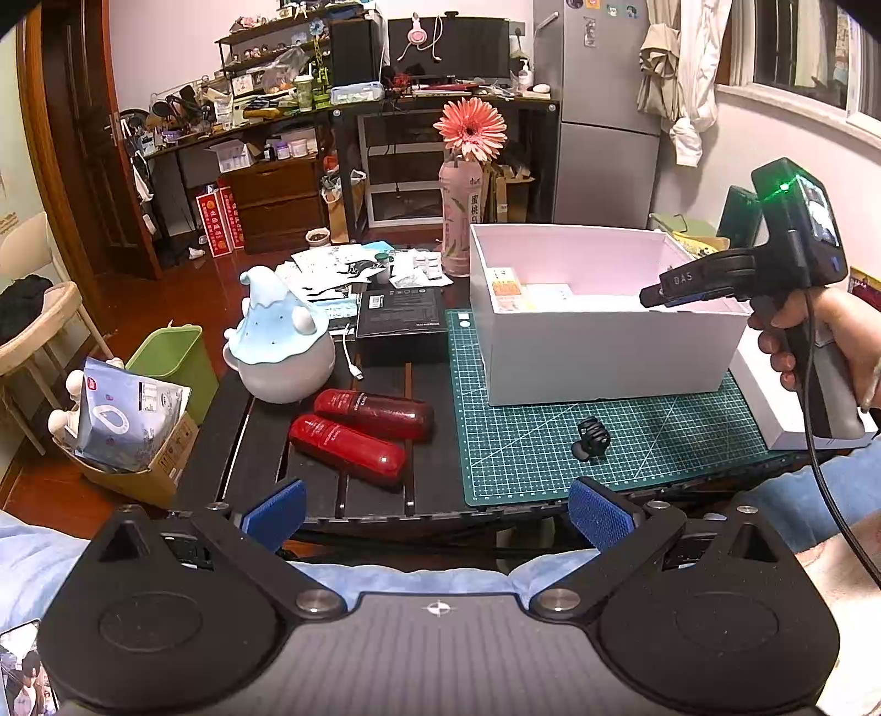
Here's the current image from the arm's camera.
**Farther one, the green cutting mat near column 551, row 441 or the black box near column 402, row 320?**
The black box is the more distant one.

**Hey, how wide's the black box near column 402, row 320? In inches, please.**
Maybe 4.0 in.

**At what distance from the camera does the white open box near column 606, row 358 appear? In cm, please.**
37.8 cm.

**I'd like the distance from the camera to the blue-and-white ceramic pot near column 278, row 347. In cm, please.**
Maybe 37.5 cm.

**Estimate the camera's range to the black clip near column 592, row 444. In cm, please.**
The camera is 34.8 cm from the black clip near column 592, row 444.

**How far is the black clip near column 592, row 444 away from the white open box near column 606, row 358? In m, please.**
I get 0.088 m.

